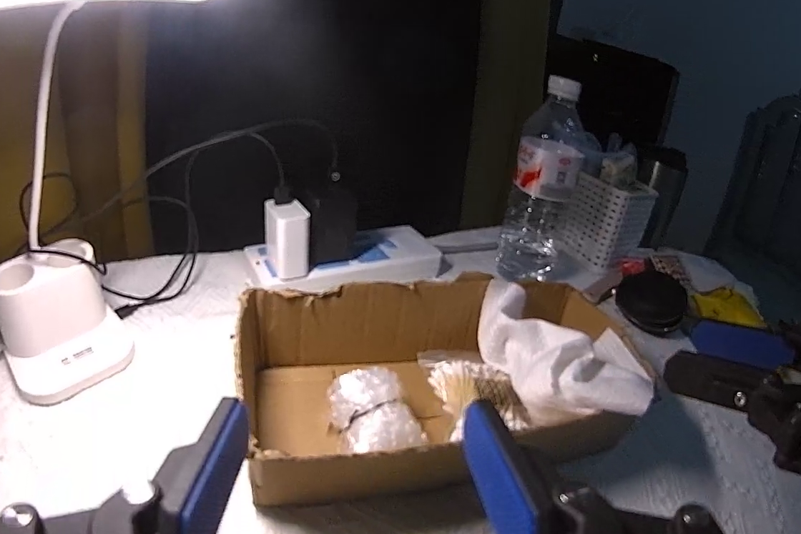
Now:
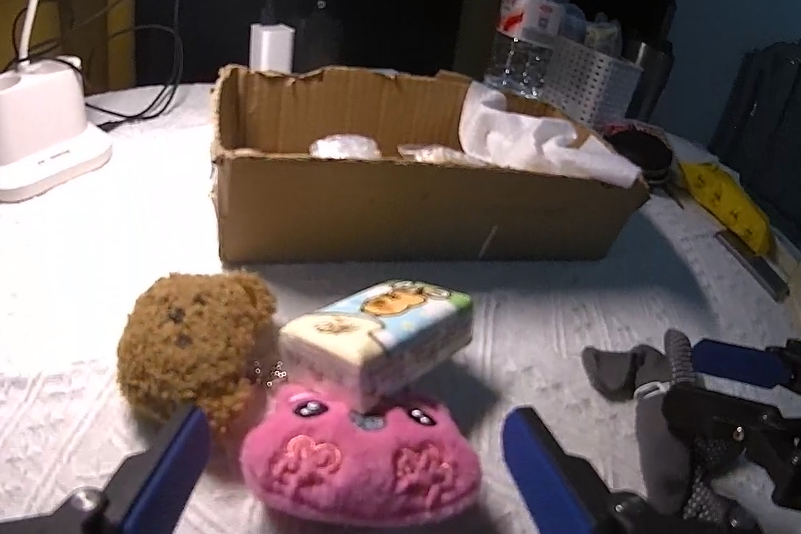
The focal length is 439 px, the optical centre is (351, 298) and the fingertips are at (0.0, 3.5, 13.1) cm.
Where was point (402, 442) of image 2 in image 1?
out of view
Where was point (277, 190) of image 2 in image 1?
[305, 474]
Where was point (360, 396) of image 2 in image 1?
out of view
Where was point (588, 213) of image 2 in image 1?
[600, 429]
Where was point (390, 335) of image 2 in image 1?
out of view
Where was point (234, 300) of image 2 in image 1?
out of view
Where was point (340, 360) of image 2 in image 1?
out of view
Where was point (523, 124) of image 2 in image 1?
[542, 333]
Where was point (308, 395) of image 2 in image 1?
out of view
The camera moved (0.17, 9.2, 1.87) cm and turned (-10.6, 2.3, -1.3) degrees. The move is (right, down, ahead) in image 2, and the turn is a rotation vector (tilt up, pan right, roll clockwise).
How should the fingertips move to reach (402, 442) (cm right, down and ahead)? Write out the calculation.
Same point in image 1: out of view, so can't triangulate
Depth by eye ≈ 12.7 cm
Right of the camera ≈ 1.6 cm
Down from the camera ≈ 4.4 cm
From the fingertips = (right, down, depth) - fingertips = (1.6, 4.4, 12.7) - (0.0, 3.5, 13.1) = (1.6, 0.9, -0.4) cm
Is that point where the fingertips would close? yes
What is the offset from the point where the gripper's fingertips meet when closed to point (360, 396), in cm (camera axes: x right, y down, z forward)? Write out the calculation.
Same point in image 1: out of view, so can't triangulate
Depth by eye ≈ 13.8 cm
Right of the camera = (x - centre x) · depth / focal length = (360 - 351) · 13.8 / 439 = 0.3 cm
Down from the camera = (y - centre y) · depth / focal length = (396 - 298) · 13.8 / 439 = 3.1 cm
From the fingertips = (right, down, depth) - fingertips = (0.3, 3.1, 13.8) - (0.0, 3.5, 13.1) = (0.3, -0.4, 0.7) cm
Is that point where the fingertips would close? maybe
